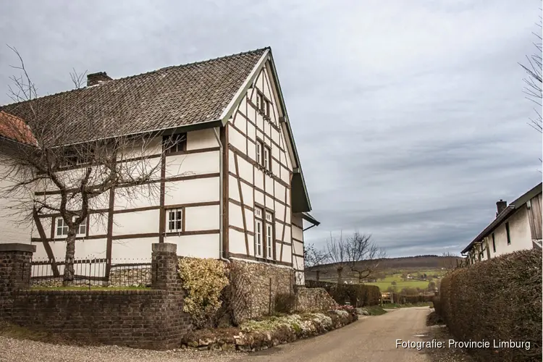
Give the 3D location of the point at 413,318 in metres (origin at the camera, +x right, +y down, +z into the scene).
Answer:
(7.79, 7.55, 27.72)

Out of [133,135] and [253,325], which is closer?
[253,325]

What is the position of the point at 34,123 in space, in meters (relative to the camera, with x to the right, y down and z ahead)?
(-7.91, -1.92, 16.80)

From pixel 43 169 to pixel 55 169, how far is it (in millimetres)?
363

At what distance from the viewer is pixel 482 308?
9.02 m

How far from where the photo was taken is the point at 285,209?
23.1 meters

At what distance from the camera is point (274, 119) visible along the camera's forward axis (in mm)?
23219

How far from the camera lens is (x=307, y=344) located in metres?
15.0

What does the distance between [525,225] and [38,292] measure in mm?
17368

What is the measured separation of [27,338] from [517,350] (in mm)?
10375

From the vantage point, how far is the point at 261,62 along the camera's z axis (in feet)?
69.0

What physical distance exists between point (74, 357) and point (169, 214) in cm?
776

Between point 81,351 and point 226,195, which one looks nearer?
point 81,351

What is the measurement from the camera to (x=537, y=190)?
54.4 ft

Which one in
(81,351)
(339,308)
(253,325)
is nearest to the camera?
(81,351)

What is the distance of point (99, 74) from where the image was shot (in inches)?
1036

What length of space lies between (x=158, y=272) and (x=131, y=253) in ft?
16.3

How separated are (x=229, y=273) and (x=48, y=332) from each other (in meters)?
5.25

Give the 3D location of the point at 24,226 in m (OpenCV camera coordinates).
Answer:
(-9.35, 1.74, 19.05)

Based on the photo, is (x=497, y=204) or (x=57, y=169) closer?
(x=57, y=169)

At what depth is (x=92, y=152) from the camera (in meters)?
16.5

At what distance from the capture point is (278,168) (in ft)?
75.2

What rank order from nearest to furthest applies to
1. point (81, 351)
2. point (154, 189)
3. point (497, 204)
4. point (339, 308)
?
point (81, 351), point (154, 189), point (339, 308), point (497, 204)
